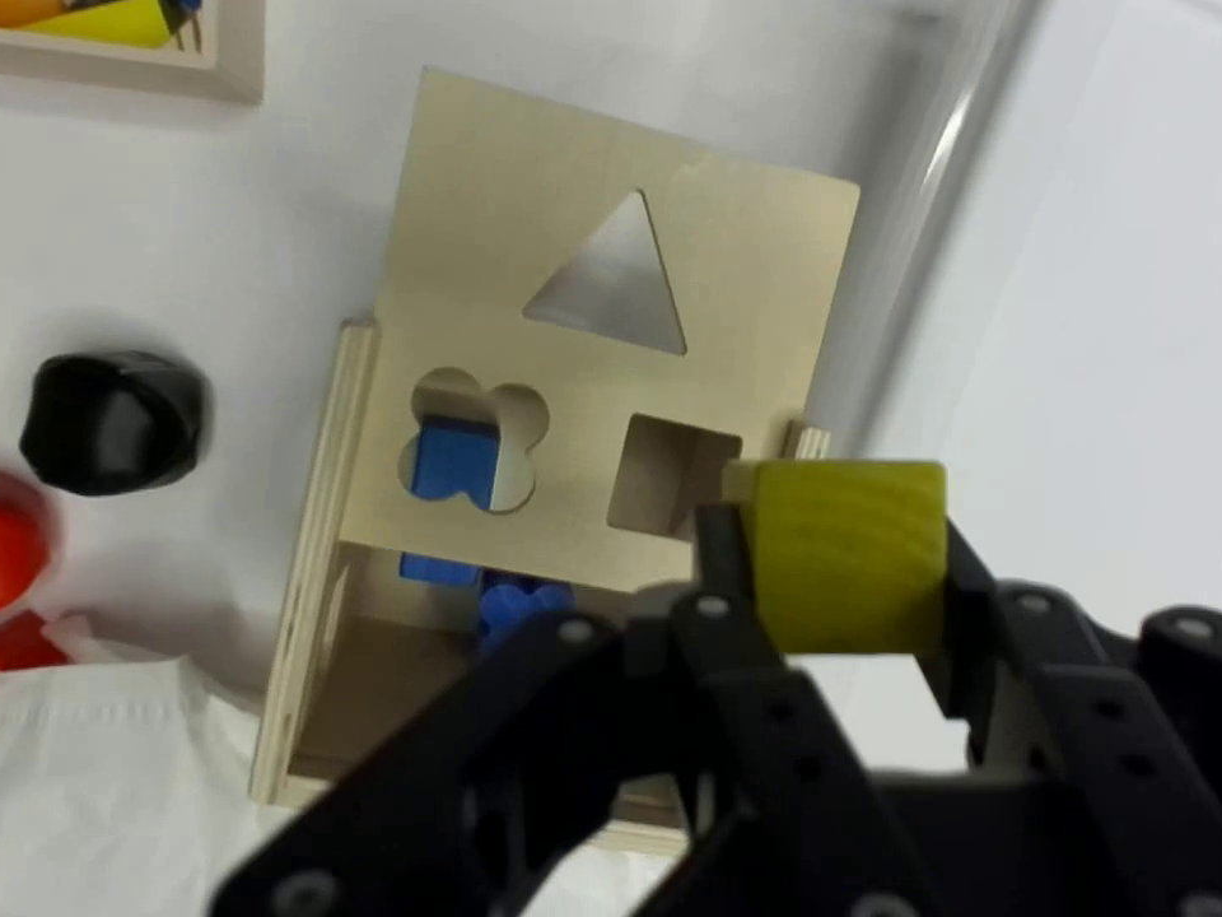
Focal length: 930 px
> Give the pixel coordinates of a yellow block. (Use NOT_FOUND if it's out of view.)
(847, 561)
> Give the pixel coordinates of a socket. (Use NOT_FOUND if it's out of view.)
NOT_FOUND
